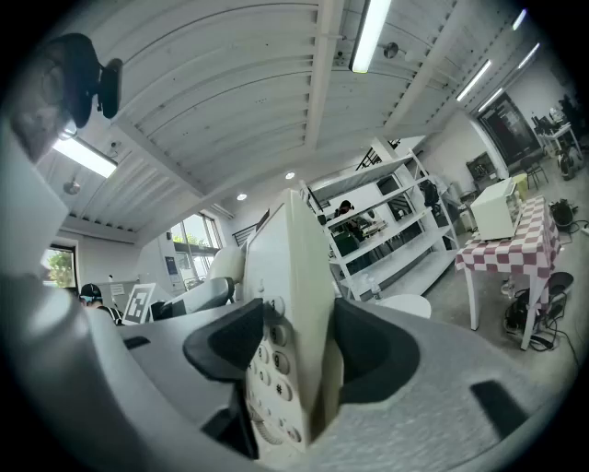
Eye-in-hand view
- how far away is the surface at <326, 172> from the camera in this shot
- ~610.5 cm
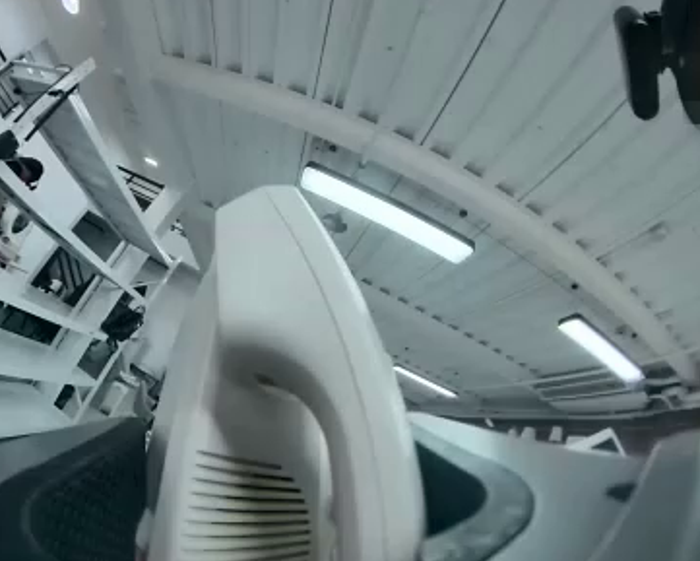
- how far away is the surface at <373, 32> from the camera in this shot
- ~123.6 cm
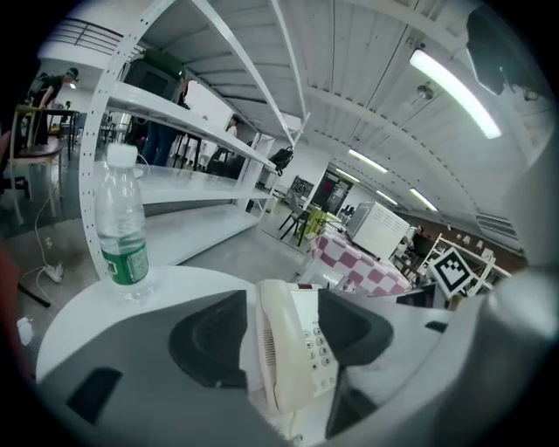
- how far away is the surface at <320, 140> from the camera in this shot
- ~410.2 cm
